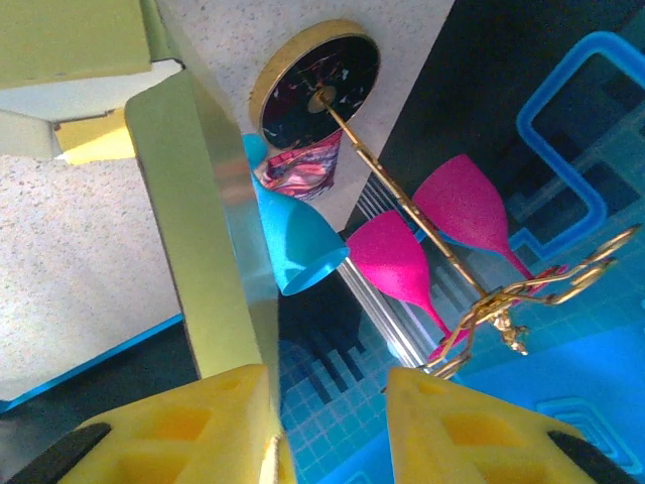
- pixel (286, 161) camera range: 0.492 meters
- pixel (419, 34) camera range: 0.463 meters
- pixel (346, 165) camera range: 0.650 meters
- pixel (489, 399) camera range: 0.071 meters
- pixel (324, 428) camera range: 0.788 meters
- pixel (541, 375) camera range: 0.594 meters
